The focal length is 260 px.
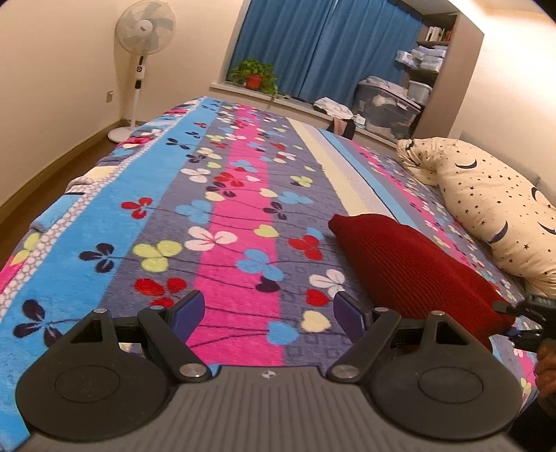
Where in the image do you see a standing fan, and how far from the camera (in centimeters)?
[141,45], 126.0 centimeters

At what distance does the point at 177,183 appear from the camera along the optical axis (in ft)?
1.60

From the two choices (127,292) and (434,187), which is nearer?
(127,292)

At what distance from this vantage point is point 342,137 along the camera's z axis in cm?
160.8

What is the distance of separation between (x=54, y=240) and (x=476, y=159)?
1689 mm

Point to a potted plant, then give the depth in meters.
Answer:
[253,74], 1.909 meters

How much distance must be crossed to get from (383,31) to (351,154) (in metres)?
2.06

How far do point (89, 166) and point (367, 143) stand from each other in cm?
217.9

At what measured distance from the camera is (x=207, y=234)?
0.39 metres

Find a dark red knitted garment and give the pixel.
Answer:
(409, 268)

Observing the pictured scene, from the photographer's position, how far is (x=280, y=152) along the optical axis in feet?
2.81

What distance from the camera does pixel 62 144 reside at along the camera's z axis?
1101 millimetres

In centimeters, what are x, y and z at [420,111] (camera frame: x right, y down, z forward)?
(143.6, -116.9, 198.4)

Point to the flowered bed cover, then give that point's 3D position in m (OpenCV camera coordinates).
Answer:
[240,215], at (-0.056, -0.031, 0.468)

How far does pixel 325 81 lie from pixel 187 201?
2.51 m

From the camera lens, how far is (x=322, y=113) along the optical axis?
2026 mm

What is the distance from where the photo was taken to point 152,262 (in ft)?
1.00

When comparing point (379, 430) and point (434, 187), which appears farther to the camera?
point (434, 187)

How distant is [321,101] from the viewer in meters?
2.14

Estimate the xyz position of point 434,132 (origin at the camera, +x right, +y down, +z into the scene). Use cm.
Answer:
(159.1, -97.2, 201.2)

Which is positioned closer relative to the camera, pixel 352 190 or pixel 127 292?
pixel 127 292
